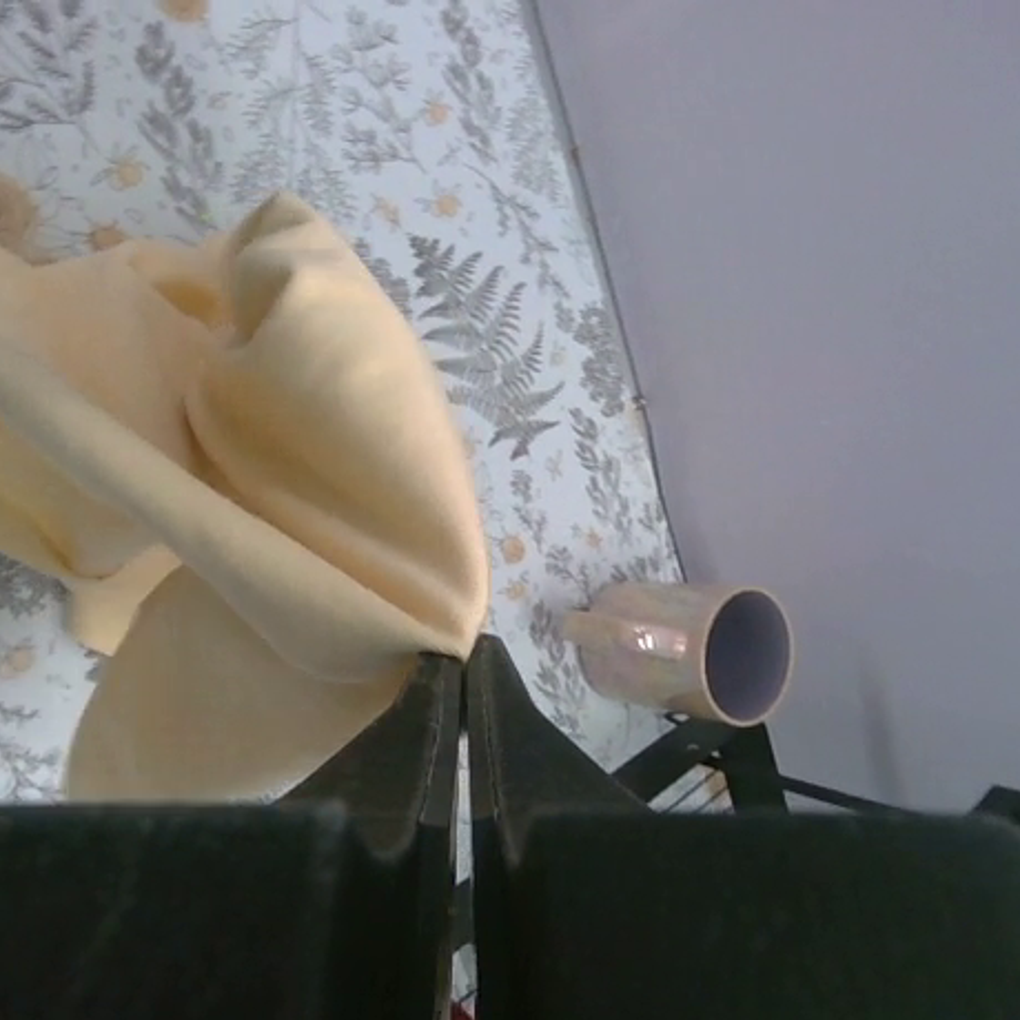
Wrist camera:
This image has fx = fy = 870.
closer one? the mug / the cream cloth cream cloth
How wide is the mug from the gripper's point of view (cm)? 8.0
How much does the mug measure along its longest side (cm)? 13.6
